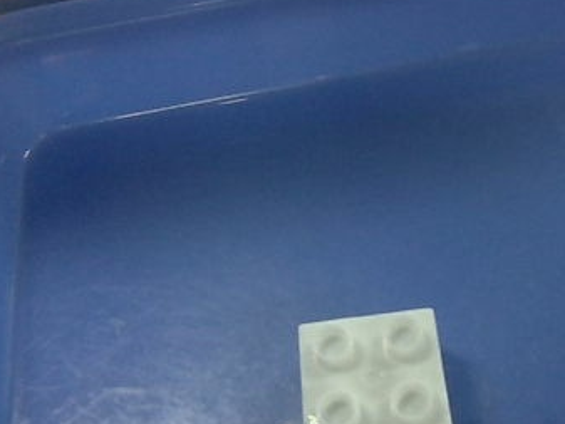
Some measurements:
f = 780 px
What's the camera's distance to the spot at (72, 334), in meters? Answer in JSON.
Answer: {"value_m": 0.215}
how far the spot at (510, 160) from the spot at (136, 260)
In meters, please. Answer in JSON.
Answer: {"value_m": 0.112}
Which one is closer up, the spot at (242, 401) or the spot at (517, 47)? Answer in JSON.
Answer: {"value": "spot at (242, 401)"}
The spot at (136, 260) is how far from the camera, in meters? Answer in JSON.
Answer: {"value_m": 0.226}
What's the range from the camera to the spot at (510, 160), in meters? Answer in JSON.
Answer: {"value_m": 0.226}
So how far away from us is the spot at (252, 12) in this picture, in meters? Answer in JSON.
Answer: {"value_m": 0.240}
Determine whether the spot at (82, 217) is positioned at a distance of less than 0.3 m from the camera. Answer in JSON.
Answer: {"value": true}
